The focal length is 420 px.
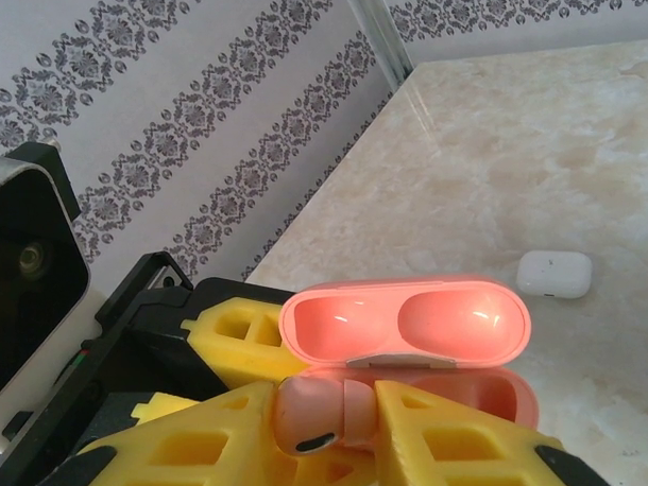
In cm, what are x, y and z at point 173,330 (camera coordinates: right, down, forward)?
(-4.4, 2.6, 12.1)

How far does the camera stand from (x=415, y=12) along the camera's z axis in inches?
27.57

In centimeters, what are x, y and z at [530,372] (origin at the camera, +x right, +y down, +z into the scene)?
(17.3, 10.9, 34.6)

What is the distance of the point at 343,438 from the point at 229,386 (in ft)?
0.180

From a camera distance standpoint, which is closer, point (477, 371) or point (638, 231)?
point (477, 371)

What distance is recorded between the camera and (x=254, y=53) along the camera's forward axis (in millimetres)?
635

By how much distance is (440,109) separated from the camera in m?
0.642

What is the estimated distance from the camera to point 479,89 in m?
0.619

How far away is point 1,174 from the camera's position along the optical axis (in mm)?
83

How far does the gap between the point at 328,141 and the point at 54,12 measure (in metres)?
0.435

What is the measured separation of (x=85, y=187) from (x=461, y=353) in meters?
0.562

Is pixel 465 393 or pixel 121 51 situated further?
pixel 121 51

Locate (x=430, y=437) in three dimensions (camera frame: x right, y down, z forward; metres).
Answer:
(0.018, 0.032, 0.069)

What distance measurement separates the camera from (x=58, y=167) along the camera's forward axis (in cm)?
10.9

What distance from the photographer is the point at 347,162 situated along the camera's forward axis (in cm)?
68.9

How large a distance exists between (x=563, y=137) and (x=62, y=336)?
20.67 inches

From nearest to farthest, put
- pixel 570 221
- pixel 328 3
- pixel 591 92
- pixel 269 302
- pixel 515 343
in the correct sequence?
pixel 515 343 → pixel 269 302 → pixel 570 221 → pixel 591 92 → pixel 328 3

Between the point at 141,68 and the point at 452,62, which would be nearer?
the point at 141,68

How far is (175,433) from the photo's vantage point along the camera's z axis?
0.228 ft

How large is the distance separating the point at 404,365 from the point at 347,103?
28.60 inches

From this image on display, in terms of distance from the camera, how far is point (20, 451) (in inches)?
3.91

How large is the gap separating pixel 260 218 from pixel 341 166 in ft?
0.529

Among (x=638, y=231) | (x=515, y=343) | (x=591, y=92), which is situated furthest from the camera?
(x=591, y=92)
